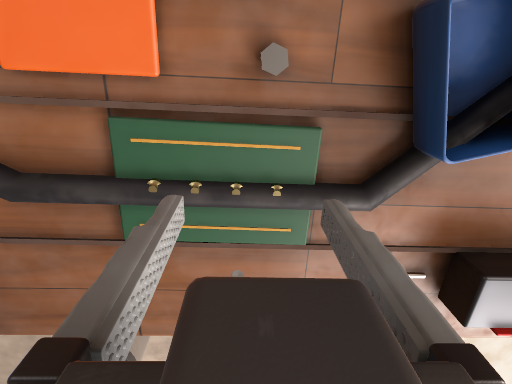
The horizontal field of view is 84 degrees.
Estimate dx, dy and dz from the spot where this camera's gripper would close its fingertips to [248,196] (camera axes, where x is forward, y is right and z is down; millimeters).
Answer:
(112, -6, -6)

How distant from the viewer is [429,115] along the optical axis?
246 mm

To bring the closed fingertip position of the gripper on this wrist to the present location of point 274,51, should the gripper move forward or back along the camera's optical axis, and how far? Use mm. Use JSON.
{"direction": "forward", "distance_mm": 71}

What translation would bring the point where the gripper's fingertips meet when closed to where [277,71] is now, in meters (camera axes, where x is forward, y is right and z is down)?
(0.077, 0.020, -0.114)

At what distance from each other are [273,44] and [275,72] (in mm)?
22

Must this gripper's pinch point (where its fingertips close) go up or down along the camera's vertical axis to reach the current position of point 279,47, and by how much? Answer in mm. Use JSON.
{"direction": "up", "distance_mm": 131}

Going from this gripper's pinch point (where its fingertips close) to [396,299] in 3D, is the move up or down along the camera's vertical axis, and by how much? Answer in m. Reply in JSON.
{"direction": "down", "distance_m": 0.024}

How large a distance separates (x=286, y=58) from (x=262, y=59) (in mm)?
20

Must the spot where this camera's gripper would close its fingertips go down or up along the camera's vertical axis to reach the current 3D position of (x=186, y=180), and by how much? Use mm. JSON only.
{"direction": "up", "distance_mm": 22}

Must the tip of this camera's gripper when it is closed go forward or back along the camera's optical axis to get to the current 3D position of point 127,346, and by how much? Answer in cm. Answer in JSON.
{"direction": "back", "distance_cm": 8.3}

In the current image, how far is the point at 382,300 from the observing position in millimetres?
95

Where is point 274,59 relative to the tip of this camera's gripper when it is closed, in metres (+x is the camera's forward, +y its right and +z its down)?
(0.073, 0.017, -0.123)

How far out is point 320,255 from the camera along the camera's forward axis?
1.091 ft

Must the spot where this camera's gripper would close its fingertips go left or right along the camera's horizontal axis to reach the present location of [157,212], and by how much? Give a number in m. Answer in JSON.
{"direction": "left", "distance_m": 0.047}

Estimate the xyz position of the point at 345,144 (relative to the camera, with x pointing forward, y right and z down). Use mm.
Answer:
(284, 89, -47)

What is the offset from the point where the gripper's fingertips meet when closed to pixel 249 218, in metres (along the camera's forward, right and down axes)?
(0.134, -0.006, 0.017)

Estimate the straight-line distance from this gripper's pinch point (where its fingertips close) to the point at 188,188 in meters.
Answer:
0.127

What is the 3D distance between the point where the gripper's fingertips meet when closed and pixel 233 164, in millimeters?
119

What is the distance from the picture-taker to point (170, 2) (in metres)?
0.234
